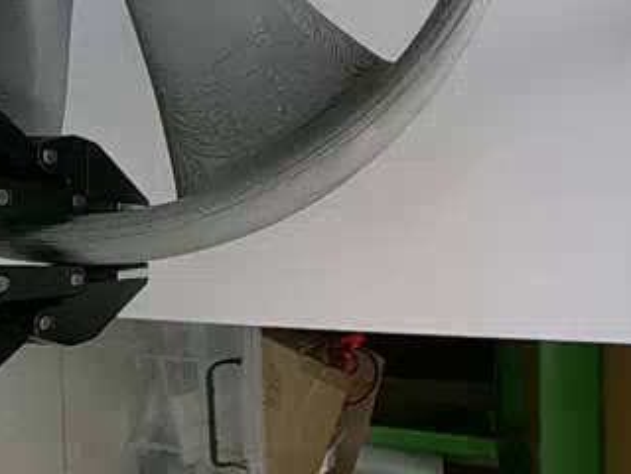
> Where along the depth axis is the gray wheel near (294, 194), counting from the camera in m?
~0.122 m
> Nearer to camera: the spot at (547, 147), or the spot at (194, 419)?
The spot at (547, 147)
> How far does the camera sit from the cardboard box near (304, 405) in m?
~0.749 m
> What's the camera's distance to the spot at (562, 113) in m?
~0.339 m
